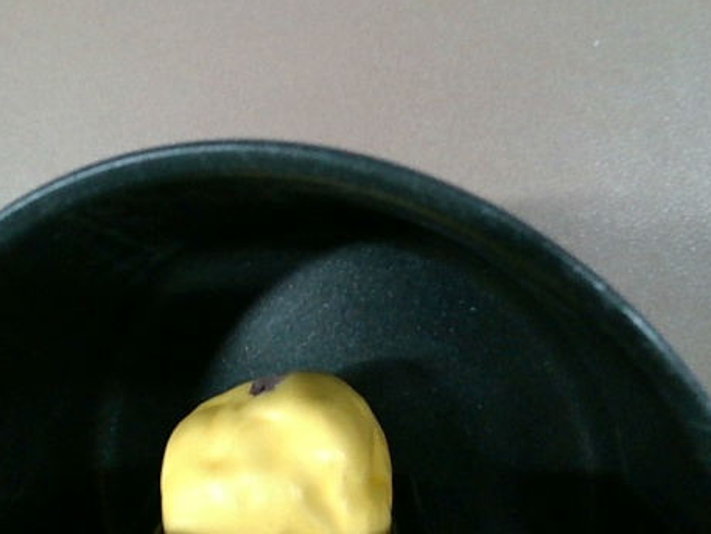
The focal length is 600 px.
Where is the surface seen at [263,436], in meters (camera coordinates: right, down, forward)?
(-0.019, 0.036, 0.125)

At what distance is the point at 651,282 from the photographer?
0.544ft

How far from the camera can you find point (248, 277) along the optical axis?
0.558 feet

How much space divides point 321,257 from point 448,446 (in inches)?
2.46

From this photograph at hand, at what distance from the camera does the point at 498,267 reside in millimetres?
156

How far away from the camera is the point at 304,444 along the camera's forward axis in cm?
12.4

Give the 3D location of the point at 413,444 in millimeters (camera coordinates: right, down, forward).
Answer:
(16, 49, 166)

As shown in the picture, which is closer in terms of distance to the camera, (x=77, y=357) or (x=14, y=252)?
(x=14, y=252)

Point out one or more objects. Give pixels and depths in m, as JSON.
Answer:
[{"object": "potato", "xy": [276, 511], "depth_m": 0.119}]

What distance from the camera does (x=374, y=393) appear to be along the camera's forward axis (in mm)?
167

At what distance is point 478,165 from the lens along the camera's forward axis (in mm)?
173

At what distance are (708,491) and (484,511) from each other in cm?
8.3

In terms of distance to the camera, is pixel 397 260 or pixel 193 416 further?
pixel 397 260

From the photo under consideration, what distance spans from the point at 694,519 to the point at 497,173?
0.102 meters

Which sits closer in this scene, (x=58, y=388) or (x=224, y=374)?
(x=58, y=388)

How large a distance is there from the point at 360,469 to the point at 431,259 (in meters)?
0.062

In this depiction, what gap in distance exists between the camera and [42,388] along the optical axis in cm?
14.5

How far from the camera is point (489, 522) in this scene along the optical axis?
0.162 metres
